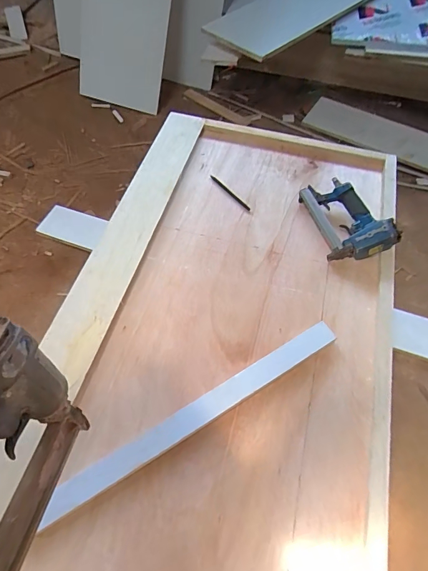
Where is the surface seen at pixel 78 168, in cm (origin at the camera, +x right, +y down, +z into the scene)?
(-54.7, -46.9, 150.4)

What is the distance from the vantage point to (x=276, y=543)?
0.51m

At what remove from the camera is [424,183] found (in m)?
1.43

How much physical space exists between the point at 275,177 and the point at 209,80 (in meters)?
1.14

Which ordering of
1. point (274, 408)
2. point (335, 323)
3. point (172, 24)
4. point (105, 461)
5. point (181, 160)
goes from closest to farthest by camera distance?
point (105, 461) < point (274, 408) < point (335, 323) < point (181, 160) < point (172, 24)

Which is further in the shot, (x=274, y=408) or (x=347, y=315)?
(x=347, y=315)

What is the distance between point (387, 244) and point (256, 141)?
16.77 inches

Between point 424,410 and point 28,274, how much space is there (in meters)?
1.24

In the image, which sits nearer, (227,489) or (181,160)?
(227,489)

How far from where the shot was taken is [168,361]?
64.0cm

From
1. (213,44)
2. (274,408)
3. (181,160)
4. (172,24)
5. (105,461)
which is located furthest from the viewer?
(172,24)

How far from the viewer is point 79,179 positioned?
1.47 m

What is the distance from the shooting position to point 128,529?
1.681 ft

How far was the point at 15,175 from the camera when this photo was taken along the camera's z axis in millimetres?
1461

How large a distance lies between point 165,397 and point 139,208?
1.324 feet

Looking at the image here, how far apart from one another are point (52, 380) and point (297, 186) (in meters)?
0.69

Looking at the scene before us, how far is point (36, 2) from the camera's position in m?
1.94

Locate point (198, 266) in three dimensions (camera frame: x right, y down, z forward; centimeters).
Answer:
(-3.0, -3.8, 73.9)

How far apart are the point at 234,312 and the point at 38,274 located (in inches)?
32.60

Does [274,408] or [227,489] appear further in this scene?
[274,408]

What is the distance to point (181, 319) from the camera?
0.68m

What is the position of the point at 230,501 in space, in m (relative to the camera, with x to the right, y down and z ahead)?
(0.024, 0.307, 0.532)

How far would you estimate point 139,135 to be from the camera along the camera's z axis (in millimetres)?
1608
